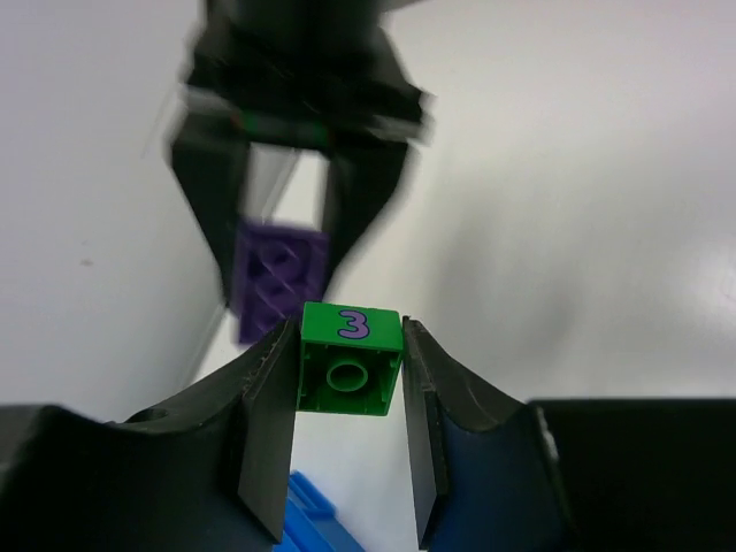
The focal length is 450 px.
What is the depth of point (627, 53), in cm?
33.2
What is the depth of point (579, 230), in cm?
30.0
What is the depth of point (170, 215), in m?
0.54
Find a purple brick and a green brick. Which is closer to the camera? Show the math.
Purple brick: at (280, 259), depth ≈ 19.4 cm
Green brick: at (351, 344), depth ≈ 12.5 cm
Compare the depths: 12.5 < 19.4
Closer: green brick
